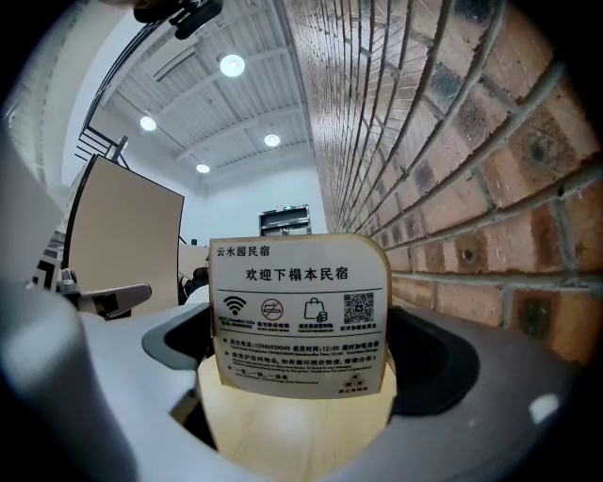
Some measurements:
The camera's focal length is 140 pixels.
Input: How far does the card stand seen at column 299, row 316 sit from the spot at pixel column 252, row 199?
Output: 19.5 ft.
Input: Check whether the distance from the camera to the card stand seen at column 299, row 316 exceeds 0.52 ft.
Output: No.
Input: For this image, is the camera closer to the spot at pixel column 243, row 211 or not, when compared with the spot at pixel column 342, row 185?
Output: No.
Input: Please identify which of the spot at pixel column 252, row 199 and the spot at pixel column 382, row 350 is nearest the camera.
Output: The spot at pixel column 382, row 350.
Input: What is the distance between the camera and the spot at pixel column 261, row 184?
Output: 17.9 ft.
